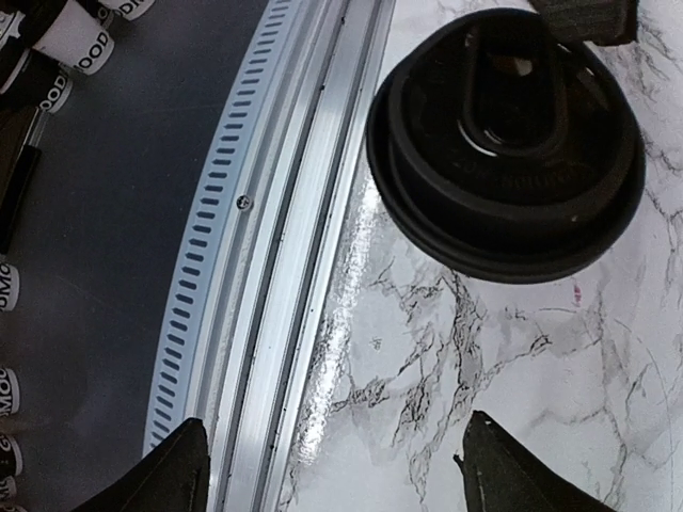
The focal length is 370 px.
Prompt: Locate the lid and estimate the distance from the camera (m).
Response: (507, 139), 0.09 m

